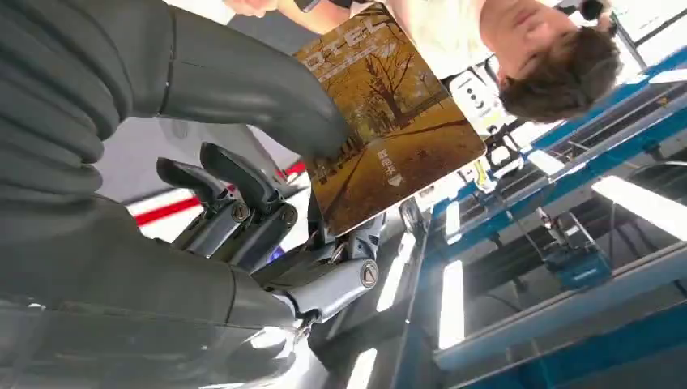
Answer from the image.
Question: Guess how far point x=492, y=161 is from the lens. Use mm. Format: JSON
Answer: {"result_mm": 2054}

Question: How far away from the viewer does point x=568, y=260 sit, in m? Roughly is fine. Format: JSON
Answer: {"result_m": 2.01}

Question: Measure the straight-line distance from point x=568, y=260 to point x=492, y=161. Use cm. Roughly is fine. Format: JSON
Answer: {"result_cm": 72}

